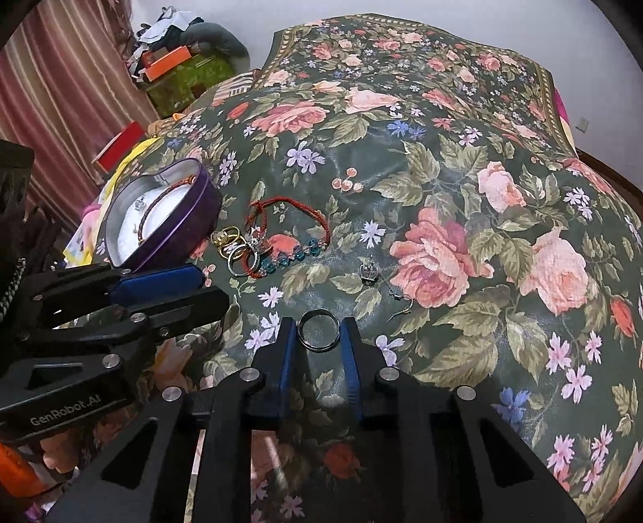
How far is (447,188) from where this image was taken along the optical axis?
13.4cm

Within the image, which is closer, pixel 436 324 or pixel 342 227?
pixel 436 324

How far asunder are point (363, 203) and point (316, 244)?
0.122 ft

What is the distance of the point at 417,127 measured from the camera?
0.150 metres

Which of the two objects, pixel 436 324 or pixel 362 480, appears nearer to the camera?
pixel 362 480

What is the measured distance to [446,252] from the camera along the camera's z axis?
12.6 cm

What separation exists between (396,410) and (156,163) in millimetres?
316

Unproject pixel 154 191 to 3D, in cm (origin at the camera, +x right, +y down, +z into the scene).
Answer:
(-14.4, -6.2, 18.0)

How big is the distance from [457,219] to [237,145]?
178 millimetres

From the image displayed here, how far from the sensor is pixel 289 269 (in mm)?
148

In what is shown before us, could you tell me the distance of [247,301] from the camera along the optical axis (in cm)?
13.7

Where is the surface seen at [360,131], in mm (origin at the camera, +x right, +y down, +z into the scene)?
(28, -90, 158)

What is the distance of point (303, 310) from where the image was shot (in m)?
0.132

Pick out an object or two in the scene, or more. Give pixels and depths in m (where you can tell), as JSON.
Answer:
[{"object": "red cord bracelet", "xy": [294, 212]}, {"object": "earring hook", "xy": [403, 303], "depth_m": 0.122}, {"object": "purple heart-shaped tin", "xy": [199, 194], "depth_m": 0.154}, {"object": "dark ring", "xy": [318, 332]}, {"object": "floral cloth", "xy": [446, 165], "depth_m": 0.137}, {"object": "crown charm", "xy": [368, 274], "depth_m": 0.137}]

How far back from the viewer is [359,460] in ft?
0.267

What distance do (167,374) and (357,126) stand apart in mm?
200

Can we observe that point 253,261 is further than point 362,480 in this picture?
Yes

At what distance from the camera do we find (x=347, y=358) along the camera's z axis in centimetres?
9.4
